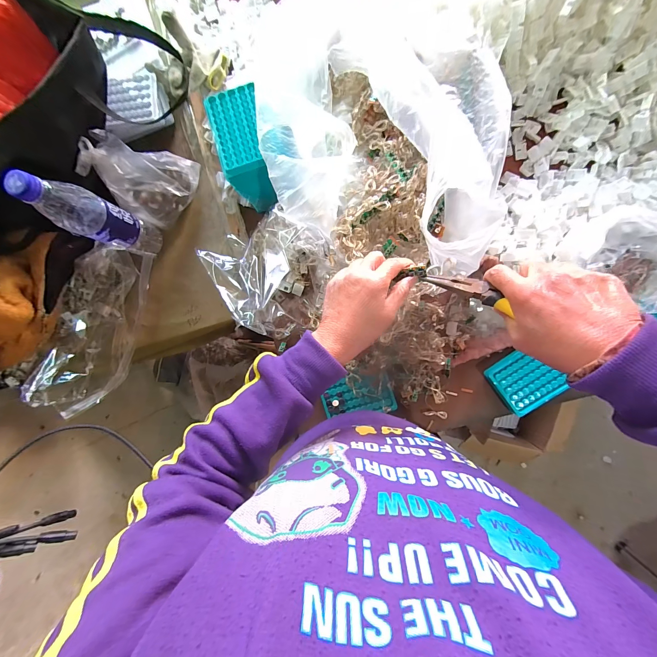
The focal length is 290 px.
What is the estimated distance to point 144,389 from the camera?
0.83 meters

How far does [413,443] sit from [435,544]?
0.429 feet

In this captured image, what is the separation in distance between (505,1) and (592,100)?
0.723ft

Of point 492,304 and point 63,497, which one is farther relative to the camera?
point 63,497

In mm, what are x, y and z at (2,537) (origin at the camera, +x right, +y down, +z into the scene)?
(-340, 218, 301)

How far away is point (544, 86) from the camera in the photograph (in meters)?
0.51

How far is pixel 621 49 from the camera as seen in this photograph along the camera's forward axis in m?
0.49

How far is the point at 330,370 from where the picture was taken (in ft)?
0.94

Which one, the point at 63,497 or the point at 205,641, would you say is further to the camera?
the point at 63,497

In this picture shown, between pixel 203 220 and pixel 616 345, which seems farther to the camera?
pixel 203 220

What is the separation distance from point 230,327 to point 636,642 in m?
0.58

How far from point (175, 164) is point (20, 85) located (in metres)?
0.26

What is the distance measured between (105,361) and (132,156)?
0.35 m

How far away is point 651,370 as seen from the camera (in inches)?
7.31

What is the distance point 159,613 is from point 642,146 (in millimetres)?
880

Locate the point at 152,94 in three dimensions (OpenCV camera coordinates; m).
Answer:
(-0.325, -0.433, 0.532)

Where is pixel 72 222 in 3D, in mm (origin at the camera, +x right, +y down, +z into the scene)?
(-392, -162, 442)

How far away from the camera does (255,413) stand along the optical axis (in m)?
0.28

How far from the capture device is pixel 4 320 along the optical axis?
1.457 ft

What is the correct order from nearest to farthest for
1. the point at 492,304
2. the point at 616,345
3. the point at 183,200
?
1. the point at 616,345
2. the point at 492,304
3. the point at 183,200

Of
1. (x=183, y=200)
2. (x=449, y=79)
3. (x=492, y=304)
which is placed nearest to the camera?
(x=492, y=304)

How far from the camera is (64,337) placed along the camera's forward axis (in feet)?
1.82

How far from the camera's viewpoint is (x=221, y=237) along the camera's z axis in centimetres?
56.4
